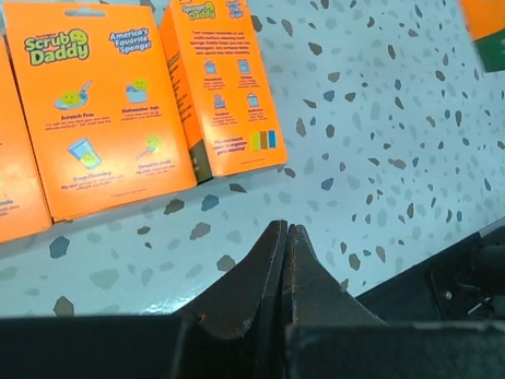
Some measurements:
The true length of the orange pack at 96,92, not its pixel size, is 6 in.
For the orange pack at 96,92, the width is 4 in.
